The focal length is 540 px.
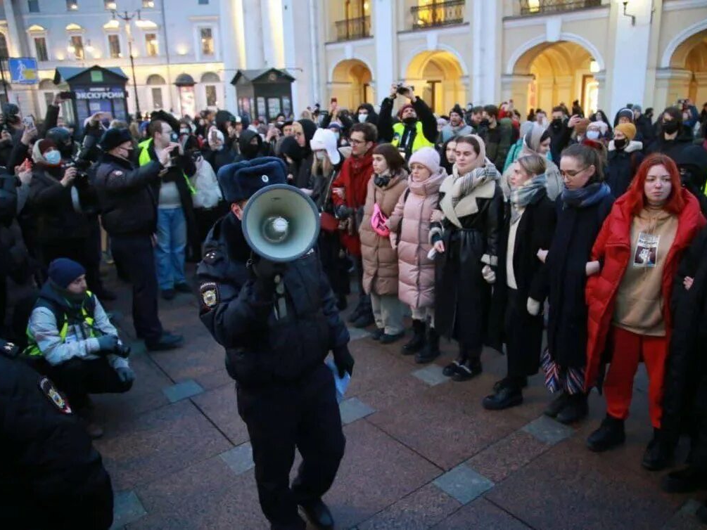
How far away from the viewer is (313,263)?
269 centimetres

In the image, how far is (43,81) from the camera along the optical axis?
1859 inches

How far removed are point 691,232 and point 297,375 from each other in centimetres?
242

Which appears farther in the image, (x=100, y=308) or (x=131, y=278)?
(x=131, y=278)

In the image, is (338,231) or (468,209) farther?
(338,231)

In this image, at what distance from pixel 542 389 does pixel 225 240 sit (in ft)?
10.4

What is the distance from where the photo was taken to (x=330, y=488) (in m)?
3.37

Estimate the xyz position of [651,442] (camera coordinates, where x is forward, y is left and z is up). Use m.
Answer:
(3.44, -1.94, -1.16)

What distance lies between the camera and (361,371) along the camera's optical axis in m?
4.97

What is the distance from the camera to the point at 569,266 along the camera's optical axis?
358 centimetres

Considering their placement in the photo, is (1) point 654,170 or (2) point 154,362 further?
(2) point 154,362

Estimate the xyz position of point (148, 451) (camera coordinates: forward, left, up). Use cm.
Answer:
(396, 147, -134)

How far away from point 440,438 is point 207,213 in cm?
499

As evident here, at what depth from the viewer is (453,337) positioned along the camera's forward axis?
474cm

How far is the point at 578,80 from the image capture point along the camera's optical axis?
2325 cm

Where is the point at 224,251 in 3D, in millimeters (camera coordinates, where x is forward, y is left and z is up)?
(2509, 590, 63)

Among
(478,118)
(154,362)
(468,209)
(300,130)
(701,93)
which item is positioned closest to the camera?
(468,209)

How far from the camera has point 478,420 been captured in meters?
4.08

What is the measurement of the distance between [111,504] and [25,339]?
2.82 metres

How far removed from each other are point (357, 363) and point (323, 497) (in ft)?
6.11

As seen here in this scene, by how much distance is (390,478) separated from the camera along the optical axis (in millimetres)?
3493

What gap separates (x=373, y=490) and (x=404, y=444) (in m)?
0.52

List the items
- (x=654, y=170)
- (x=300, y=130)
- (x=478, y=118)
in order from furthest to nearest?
(x=478, y=118) > (x=300, y=130) > (x=654, y=170)
